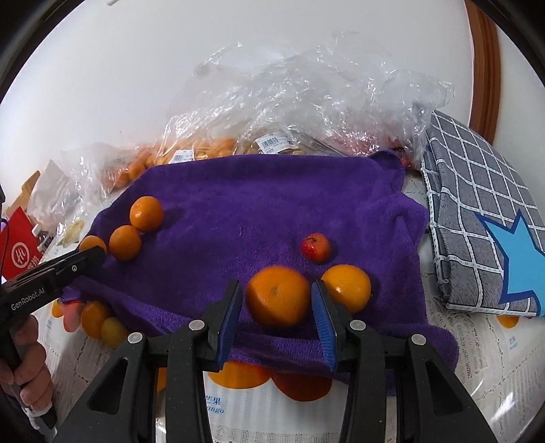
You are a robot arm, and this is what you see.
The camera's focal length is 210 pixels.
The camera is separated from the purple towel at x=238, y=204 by 9.1 inches.
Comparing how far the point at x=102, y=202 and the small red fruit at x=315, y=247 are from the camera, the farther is the point at x=102, y=202.
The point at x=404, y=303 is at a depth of 4.1 inches.
